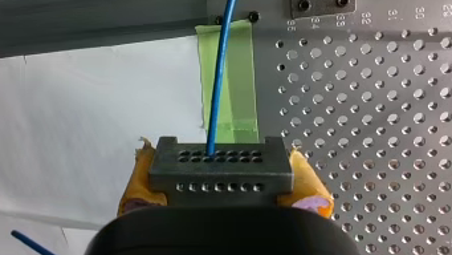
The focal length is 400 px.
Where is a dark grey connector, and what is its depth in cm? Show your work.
Position in the image: (220, 162)
Endpoints: (150, 171), (290, 171)
Size in pixels = 290 - 150 = 140 px
Physical size ≈ 4.1 cm
Distance from the camera = focal length · physical size / size in pixels = 400 · 4.1 / 140 = 11.7 cm
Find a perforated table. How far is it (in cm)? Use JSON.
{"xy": [408, 140], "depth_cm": 33.8}
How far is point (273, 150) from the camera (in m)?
0.126
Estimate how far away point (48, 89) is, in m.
0.416
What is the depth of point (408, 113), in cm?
33.4
